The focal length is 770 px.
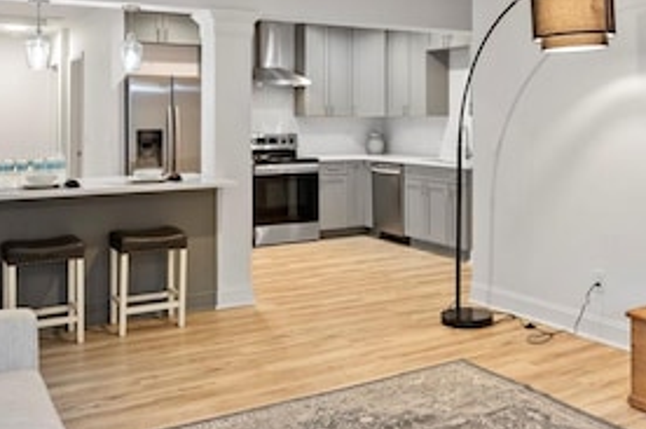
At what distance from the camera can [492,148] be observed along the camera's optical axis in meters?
5.51

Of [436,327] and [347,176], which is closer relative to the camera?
[436,327]

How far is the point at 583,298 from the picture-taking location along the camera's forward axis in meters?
4.87

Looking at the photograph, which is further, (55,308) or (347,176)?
(347,176)

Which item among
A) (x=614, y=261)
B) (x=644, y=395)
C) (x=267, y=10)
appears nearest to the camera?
(x=644, y=395)

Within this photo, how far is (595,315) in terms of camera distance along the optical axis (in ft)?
15.8

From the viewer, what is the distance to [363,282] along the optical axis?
257 inches

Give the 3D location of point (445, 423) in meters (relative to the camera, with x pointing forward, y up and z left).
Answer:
(3.58, -0.93, -0.57)

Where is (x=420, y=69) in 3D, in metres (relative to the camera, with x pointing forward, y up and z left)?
(8.39, 1.63, -1.10)

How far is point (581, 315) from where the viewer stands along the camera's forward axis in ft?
16.0

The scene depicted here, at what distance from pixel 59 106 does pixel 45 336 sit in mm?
5204

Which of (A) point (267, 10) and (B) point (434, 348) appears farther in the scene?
(A) point (267, 10)

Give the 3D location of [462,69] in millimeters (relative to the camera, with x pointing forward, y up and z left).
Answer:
(8098, 1582, -1527)

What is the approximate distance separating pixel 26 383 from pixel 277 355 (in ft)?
6.28

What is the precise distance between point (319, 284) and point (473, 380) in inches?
98.7

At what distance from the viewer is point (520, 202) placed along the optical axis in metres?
5.31

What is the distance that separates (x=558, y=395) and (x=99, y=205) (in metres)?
3.21

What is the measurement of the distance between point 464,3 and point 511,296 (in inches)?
104

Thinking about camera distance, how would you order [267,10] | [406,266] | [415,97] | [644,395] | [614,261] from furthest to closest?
1. [415,97]
2. [406,266]
3. [267,10]
4. [614,261]
5. [644,395]

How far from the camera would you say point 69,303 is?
525 cm

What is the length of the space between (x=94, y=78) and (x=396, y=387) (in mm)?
5722

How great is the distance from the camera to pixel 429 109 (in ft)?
27.6

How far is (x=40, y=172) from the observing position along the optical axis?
5.24 m
